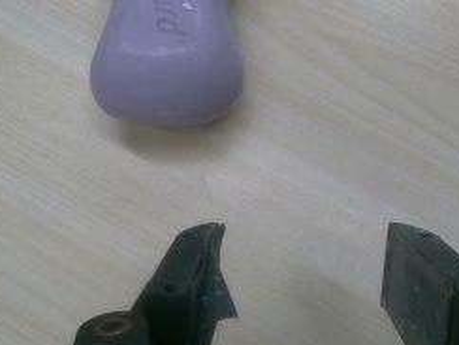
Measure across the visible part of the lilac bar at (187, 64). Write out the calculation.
Real span ≈ 4.9 cm
Endpoints: (91, 64), (241, 64)
Span in the image = 241 − 91 = 150 px
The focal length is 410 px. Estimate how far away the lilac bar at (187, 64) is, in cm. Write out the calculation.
Depth = focal length × real span ÷ span in the image = 410 × 4.9 ÷ 150 = 13.4 cm
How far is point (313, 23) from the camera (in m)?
0.169
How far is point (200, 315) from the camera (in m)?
0.080
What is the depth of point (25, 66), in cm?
16.3
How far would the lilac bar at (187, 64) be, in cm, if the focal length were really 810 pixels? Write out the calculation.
Depth = focal length × real span ÷ span in the image = 810 × 4.9 ÷ 150 = 26.5 cm
